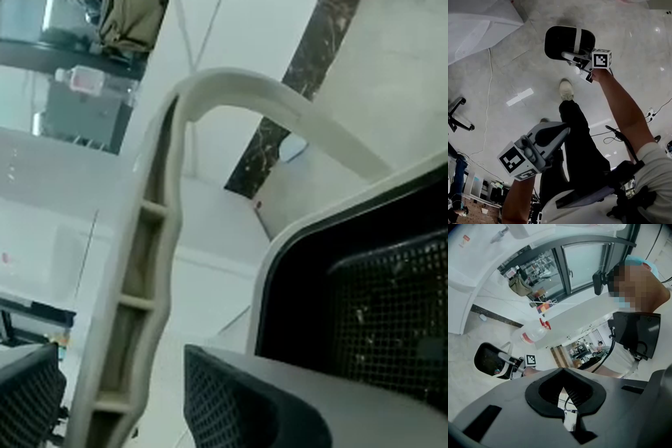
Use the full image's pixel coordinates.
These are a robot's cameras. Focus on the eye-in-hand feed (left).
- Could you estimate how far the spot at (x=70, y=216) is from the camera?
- 32.8 centimetres
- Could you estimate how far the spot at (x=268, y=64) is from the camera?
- 50.2 centimetres
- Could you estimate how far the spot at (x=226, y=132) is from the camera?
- 58.2 centimetres
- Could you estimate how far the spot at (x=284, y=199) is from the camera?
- 61.1 centimetres
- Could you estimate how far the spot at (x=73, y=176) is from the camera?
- 41.2 centimetres
